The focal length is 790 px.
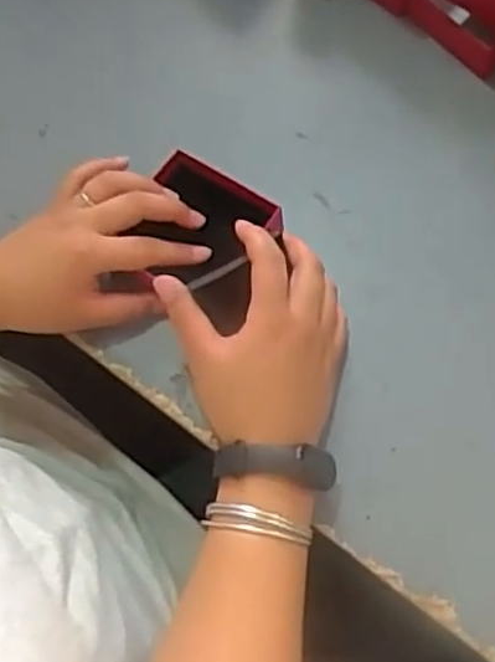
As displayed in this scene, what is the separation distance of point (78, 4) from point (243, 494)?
1.517 feet

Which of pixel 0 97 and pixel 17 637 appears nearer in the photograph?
pixel 17 637

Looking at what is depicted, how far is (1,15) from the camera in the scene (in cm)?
68.1

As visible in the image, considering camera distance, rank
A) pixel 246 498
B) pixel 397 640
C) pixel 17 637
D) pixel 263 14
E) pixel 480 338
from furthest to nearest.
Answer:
pixel 263 14 > pixel 397 640 > pixel 480 338 > pixel 246 498 > pixel 17 637

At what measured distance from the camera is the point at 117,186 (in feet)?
1.699

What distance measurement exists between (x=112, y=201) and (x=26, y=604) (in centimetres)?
25.9

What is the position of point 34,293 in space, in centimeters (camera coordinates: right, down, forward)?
(-13.3, -2.5, 51.5)

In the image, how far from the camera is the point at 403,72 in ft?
1.989

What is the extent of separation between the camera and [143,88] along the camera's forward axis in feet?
2.103

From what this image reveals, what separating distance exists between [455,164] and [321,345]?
7.36 inches

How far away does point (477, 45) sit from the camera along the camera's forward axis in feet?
1.893

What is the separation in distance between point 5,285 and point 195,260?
0.119 meters

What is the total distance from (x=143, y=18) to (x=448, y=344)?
1.250ft

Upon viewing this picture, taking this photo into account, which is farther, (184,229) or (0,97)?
(0,97)

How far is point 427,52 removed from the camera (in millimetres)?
607

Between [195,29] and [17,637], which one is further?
[195,29]

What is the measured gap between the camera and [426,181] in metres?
0.564

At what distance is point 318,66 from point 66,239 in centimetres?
26.0

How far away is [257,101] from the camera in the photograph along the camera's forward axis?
0.618 metres

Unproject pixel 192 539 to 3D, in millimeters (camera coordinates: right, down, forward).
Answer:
(-38, 149, 591)

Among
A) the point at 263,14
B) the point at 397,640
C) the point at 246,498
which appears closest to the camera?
the point at 246,498

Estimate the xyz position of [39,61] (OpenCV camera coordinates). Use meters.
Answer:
(-0.172, -0.224, 0.661)

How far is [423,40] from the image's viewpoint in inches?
24.06
